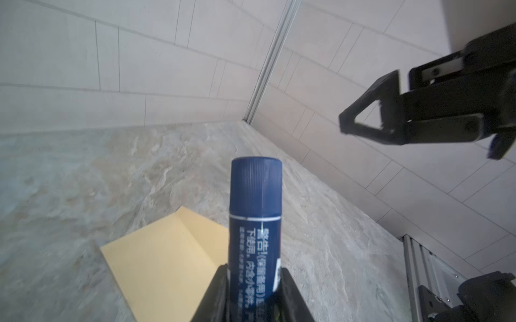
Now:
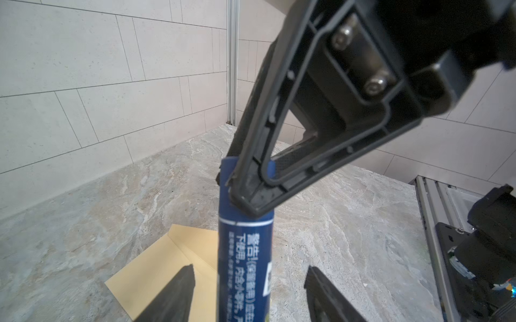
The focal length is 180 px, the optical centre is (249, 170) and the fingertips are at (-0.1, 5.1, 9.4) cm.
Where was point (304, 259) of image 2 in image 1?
[304, 284]
